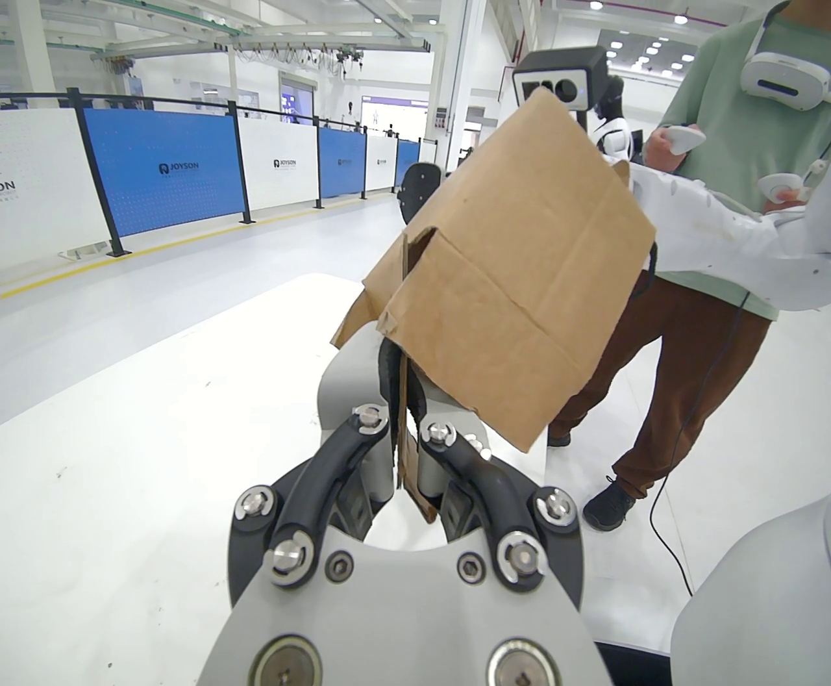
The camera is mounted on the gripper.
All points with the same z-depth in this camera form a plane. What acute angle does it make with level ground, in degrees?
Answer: 58 deg.
